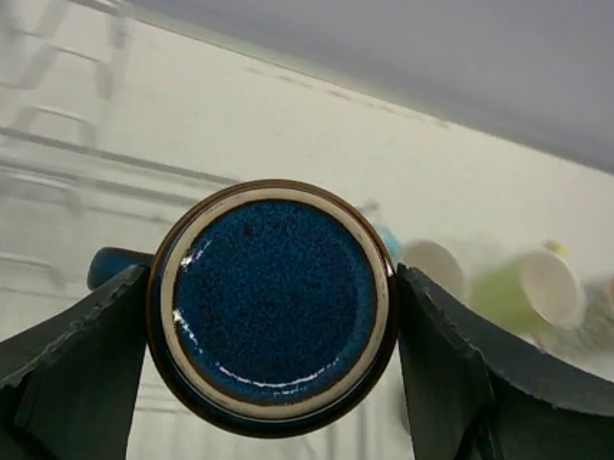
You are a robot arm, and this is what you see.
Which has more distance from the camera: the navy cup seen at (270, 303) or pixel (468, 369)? the navy cup seen at (270, 303)
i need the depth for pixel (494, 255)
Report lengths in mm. around 705 mm
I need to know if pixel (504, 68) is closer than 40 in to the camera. yep
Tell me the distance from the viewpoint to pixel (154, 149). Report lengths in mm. around 566 mm
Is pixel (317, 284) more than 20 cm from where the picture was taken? nope
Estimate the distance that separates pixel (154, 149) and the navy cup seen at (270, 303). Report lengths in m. around 0.478 m
